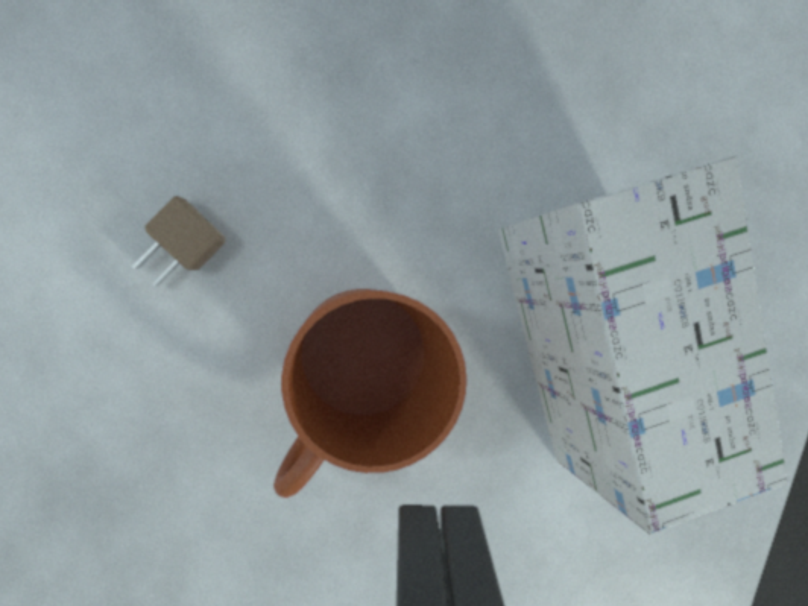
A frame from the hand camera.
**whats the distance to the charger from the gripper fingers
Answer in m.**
~0.202 m

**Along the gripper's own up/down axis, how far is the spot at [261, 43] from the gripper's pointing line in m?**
0.176 m up

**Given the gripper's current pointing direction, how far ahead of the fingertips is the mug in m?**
~0.159 m

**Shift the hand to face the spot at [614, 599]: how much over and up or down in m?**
0.134 m to the right, 0.161 m down

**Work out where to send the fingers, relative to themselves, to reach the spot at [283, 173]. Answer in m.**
0.075 m to the left, 0.112 m up, 0.167 m forward

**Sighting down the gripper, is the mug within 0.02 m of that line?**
no

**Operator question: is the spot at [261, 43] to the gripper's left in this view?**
yes

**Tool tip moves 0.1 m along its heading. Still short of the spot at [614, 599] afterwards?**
yes

